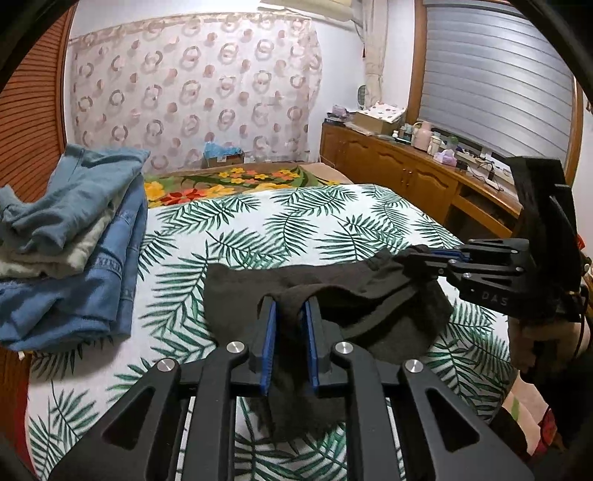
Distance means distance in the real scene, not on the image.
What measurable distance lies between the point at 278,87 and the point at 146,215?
190.1cm

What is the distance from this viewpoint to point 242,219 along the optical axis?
0.338 metres

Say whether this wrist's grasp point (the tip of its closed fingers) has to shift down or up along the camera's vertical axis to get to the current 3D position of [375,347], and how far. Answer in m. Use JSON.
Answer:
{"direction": "down", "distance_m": 0.049}

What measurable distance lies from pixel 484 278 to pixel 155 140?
81.77 inches

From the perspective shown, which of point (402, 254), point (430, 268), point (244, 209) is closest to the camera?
point (430, 268)

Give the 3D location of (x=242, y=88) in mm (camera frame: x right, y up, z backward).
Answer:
(-402, 1352, -1549)

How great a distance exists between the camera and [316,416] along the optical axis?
130mm

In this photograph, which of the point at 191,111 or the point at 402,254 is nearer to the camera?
the point at 402,254

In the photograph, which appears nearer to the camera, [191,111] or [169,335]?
[169,335]

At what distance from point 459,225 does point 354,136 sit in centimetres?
109.6

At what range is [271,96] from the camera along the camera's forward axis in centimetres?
167.0

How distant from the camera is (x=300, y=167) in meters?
1.410

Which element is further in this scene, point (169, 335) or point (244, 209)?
point (244, 209)

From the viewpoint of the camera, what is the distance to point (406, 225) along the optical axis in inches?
14.63

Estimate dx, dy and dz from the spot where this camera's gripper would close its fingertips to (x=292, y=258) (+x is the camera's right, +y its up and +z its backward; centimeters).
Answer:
(0.2, 2.5, -14.6)

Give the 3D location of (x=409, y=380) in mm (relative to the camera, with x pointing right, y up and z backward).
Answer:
(37, -41, -57)

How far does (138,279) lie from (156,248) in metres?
0.057

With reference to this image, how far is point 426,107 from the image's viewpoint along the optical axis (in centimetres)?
138.5

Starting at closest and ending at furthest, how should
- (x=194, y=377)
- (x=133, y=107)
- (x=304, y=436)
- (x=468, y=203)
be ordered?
(x=194, y=377)
(x=304, y=436)
(x=468, y=203)
(x=133, y=107)

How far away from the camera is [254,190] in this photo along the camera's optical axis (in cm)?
108.7

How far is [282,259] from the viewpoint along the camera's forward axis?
10.69 inches

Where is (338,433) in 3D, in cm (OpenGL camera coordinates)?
(3.4, -13.3, -12.4)

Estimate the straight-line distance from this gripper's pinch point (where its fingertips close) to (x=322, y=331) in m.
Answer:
0.048

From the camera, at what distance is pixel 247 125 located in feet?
5.788

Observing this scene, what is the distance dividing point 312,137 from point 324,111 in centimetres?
29.8

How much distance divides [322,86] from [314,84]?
3.72 inches

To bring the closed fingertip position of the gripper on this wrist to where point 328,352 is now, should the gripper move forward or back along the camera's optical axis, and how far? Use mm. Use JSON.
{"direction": "back", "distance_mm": 57}
